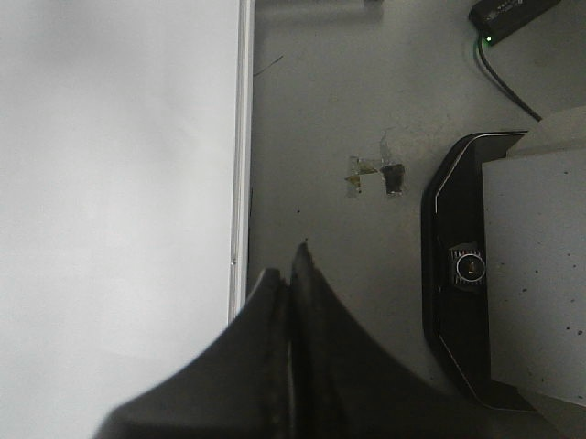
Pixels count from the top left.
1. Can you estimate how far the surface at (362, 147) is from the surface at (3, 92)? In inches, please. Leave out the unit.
34.3
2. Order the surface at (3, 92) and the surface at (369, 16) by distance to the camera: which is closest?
surface at (3, 92)
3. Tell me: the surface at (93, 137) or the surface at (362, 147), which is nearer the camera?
surface at (93, 137)
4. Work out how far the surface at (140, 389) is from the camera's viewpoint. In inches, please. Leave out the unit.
12.2
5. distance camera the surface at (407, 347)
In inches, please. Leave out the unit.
39.2
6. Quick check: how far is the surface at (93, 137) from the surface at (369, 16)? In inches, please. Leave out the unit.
37.8
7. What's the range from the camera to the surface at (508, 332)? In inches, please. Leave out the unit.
28.9
